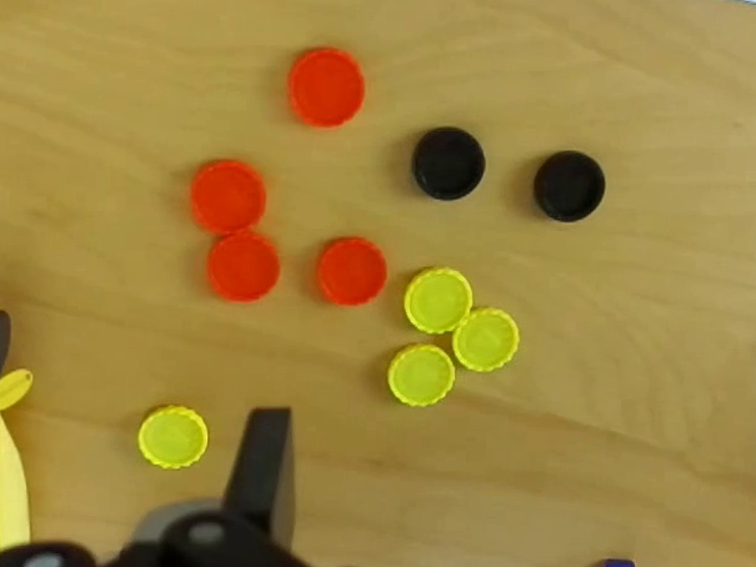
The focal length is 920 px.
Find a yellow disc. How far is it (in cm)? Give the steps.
Pixel: (441, 291)
Opposite edges: (404, 300), (471, 300)
Size in the image = 471 − 404 = 67 px
True size ≈ 3.1 cm
Distance from the camera = focal length × true size / size in the image = 920 × 3.1 / 67 = 42.6 cm
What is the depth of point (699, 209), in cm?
42.1
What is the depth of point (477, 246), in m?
0.418
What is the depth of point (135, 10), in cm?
35.6
